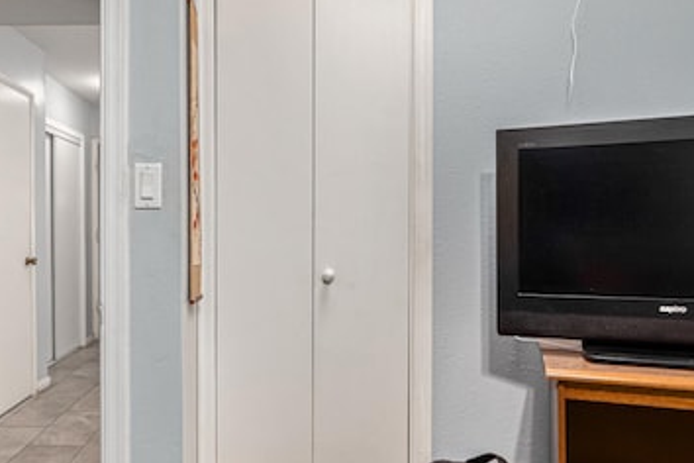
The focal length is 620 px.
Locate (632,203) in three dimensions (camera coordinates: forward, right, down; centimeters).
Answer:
(174, 71, -7)

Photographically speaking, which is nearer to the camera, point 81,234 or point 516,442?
point 516,442

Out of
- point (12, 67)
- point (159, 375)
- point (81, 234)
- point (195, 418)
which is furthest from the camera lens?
point (81, 234)

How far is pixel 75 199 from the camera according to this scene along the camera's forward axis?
570 centimetres

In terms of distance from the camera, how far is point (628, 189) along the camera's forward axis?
5.71 ft

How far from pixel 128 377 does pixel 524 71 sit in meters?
1.51

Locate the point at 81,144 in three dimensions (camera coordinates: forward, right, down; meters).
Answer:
(5.82, -2.60, -0.86)

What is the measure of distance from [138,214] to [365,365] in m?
0.88

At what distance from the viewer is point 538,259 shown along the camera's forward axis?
5.96 ft

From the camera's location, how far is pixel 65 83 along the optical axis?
5230 millimetres

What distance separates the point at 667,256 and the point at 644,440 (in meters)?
0.59

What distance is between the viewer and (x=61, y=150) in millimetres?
5291

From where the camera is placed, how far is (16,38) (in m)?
3.84

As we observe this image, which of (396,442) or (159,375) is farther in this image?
(396,442)

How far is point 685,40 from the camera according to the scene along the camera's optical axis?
2.13 metres

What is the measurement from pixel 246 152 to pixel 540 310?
97 cm

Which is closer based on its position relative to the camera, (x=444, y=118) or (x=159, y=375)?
(x=159, y=375)

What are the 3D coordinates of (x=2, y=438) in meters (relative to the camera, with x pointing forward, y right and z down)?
(3.19, -1.91, 1.15)

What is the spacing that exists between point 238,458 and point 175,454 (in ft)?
1.48

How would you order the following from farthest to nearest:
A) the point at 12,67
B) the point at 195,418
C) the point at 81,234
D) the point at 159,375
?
the point at 81,234, the point at 12,67, the point at 195,418, the point at 159,375

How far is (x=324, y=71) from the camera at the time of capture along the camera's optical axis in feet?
6.50

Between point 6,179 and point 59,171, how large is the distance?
5.18ft

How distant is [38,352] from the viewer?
4200mm
